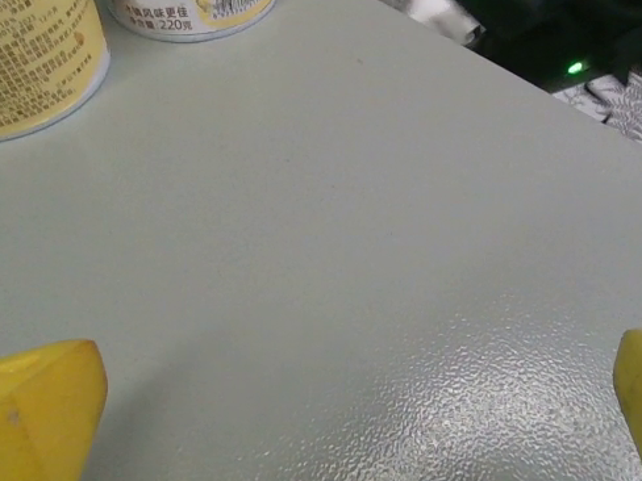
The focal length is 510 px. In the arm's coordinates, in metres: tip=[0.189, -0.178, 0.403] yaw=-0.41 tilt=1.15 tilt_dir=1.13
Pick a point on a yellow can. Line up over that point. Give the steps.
Yellow can: at (16, 50)
Going straight down, the gripper lands at: (349, 418)
Offset right in the image ~ -0.101 m
Offset up in the image ~ 0.092 m
Image right, in the arm's axes = (cos(yaw), sin(yaw)) = (cos(-0.41), sin(-0.41)) = (0.917, -0.399)
Image up, in the arm's axes = (-sin(yaw), cos(yaw)) = (0.399, 0.917)
Move = offset right * image right + offset up * image up = -0.101 * (0.917, -0.399) + 0.092 * (0.399, 0.917) = (-0.056, 0.125) m
New position = tip + move = (0.189, -0.178) + (-0.056, 0.125) = (0.133, -0.053) m
Distance to move = sqrt((-0.056)**2 + 0.125**2) = 0.137 m
Lined up before the move (within 0.02 m)? 0.137 >= 0.02, so no
